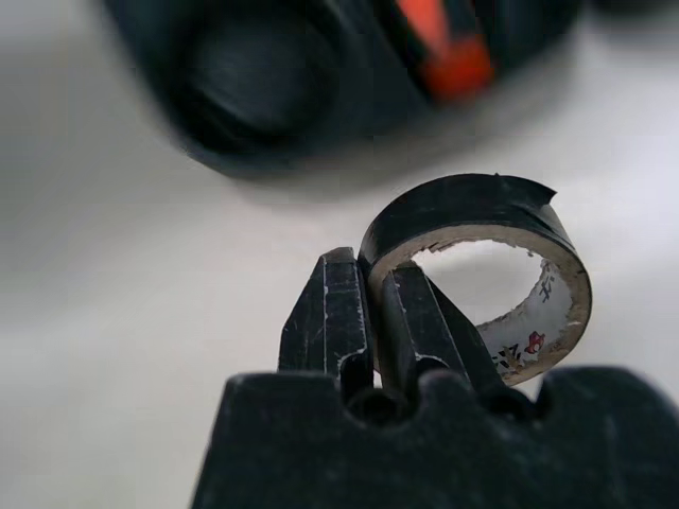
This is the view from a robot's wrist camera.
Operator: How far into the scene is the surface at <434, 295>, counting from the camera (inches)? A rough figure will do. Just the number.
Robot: 3
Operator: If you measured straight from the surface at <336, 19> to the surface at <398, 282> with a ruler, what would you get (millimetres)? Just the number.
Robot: 90
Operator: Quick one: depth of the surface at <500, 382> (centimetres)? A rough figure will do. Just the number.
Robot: 6
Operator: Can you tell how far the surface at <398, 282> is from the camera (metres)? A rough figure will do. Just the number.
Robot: 0.08
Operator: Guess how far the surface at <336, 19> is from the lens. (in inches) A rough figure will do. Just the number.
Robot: 5
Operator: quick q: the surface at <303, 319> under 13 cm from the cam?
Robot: yep
